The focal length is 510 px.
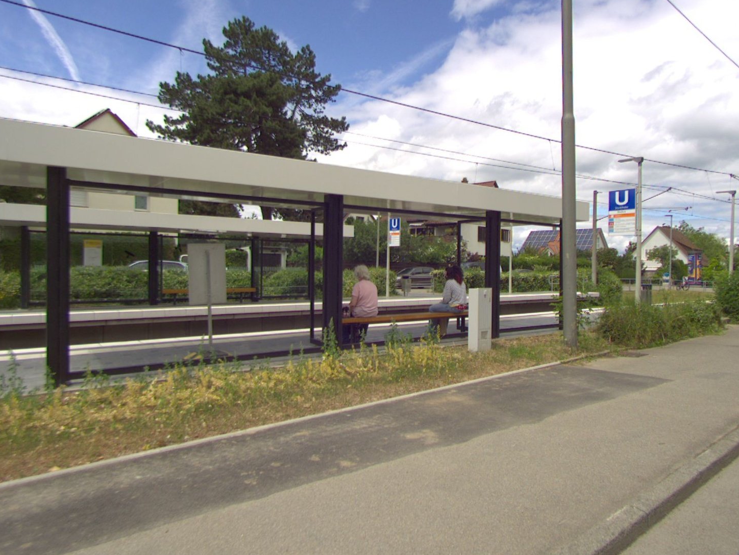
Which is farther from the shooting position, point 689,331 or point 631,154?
point 631,154

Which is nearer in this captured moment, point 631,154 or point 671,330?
point 671,330

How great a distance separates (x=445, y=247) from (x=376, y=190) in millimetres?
32295

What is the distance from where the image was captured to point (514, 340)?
30.6 ft

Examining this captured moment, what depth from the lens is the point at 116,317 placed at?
14056 millimetres

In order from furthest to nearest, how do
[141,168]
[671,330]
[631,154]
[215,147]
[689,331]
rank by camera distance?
[631,154]
[689,331]
[671,330]
[215,147]
[141,168]

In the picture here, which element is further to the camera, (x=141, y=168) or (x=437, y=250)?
(x=437, y=250)

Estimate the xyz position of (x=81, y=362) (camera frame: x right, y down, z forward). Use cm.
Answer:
(-385, 109, 682)

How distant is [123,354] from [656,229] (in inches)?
3203

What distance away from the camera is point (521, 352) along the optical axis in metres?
8.45

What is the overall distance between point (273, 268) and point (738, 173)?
24062 millimetres

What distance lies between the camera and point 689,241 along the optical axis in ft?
238

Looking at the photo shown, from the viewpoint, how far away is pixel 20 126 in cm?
524

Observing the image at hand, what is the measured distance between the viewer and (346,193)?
772 centimetres

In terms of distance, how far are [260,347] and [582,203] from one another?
7528 millimetres

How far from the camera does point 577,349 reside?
886cm

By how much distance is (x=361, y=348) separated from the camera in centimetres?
823

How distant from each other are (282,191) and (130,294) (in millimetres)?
12244

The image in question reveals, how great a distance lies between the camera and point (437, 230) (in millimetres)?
50791

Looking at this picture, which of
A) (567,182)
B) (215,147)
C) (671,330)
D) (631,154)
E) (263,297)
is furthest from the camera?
(263,297)

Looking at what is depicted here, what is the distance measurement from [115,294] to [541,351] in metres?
14.3

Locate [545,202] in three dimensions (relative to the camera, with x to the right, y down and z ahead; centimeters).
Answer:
(360, -149, 1031)

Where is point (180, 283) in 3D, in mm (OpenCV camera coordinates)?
(-6909, 218, 18606)
